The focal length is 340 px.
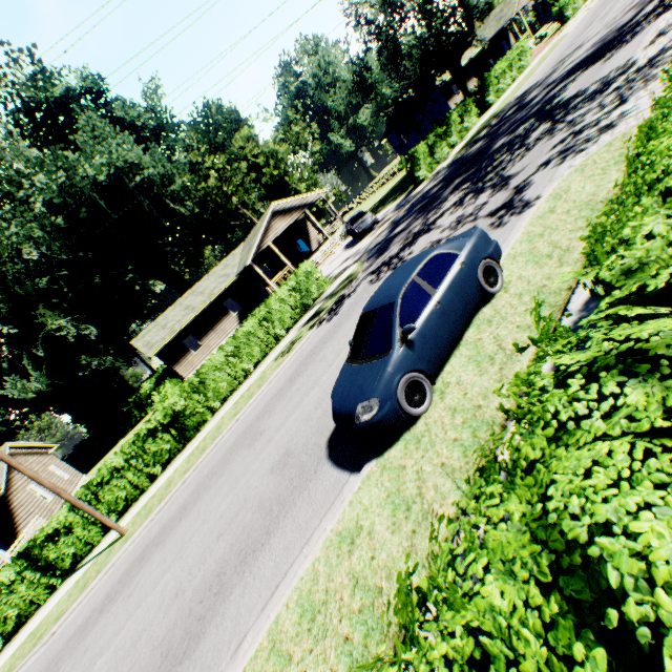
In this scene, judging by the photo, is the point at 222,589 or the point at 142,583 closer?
the point at 222,589

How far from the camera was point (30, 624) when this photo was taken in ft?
39.8

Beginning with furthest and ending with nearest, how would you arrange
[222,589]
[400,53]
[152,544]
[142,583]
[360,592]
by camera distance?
[400,53]
[152,544]
[142,583]
[222,589]
[360,592]

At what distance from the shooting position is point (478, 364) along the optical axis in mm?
5578

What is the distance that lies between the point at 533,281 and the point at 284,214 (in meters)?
26.9

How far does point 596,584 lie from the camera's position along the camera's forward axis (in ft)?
4.63

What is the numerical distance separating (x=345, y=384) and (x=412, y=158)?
2256 cm

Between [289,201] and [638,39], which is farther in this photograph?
[289,201]

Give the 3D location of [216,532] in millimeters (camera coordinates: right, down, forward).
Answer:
(-2757, 4555, 7773)

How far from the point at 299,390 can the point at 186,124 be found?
49607mm

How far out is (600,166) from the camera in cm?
766

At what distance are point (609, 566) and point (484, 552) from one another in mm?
686

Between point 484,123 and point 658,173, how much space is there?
27.1 metres

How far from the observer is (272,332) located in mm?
18109

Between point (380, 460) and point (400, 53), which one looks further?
point (400, 53)

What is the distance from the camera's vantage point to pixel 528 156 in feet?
39.4

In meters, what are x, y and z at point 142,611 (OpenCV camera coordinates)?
(-4.33, 6.16, 7.50)

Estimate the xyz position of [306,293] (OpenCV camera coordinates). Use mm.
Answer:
(-1703, -2421, 19125)

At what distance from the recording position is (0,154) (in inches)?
1453

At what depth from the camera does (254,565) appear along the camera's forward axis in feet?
19.6

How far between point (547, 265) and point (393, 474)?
4756mm

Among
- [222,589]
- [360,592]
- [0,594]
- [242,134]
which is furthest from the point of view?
[242,134]

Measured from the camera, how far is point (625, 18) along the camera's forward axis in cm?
1789
